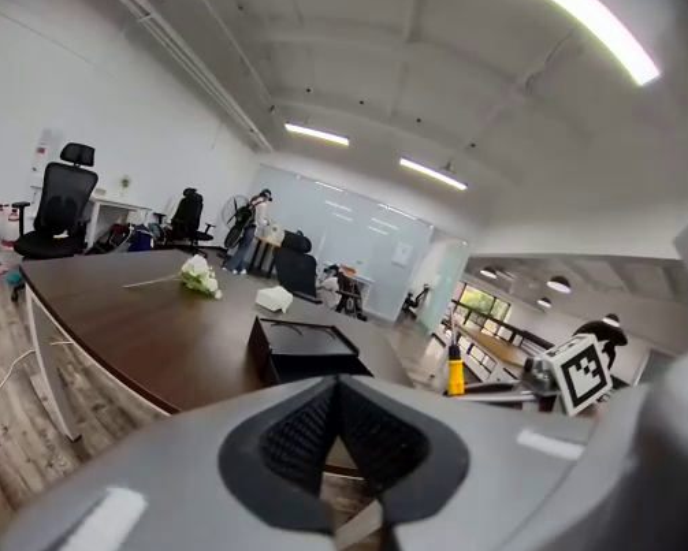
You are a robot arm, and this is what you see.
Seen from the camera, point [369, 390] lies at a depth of 0.09 meters.
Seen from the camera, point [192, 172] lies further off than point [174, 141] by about 0.59 meters.
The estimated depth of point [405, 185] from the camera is 4.01 meters.
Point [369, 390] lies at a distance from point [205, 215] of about 4.49 meters.
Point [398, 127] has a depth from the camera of 3.11 meters.
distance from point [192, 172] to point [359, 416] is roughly 4.11 meters
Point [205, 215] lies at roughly 3.46 meters from the camera.
